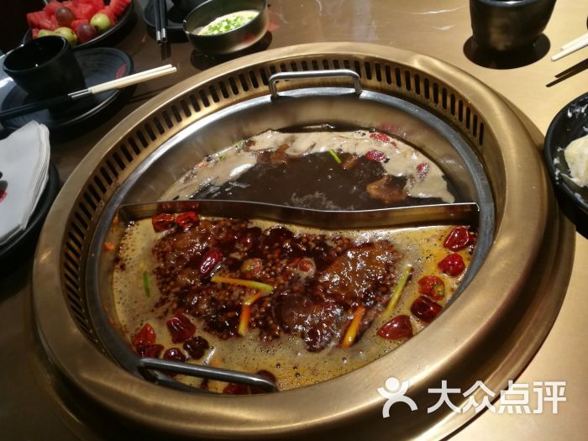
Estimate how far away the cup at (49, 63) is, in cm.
58.9
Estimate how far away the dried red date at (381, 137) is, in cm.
52.7
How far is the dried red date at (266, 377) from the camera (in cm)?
35.3
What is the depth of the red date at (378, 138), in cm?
52.7
